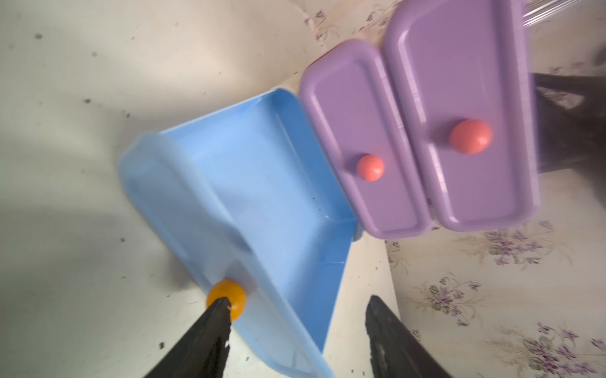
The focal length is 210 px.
What's the range from the camera to the spot at pixel (244, 266) in meters? Leave out the unit.
Answer: 0.11
For this image, is the camera closer to the spot at pixel (193, 339) or not, when compared with the spot at pixel (546, 303)? Answer yes or no.
Answer: Yes
Camera-to-spot at pixel (55, 153) range in meters? Leave out the unit.
Answer: 0.11
In terms of distance from the camera, does the spot at pixel (132, 57) exceed the spot at pixel (354, 306)? Answer yes or no.
Answer: No
Can you tell how far the spot at pixel (169, 291) is from the camera in meters? Leave out the unit.
Answer: 0.14
how far is the spot at pixel (546, 303) from the spot at pixel (354, 306) in real life
Measure in meters. Leave out the unit.
Answer: 0.49
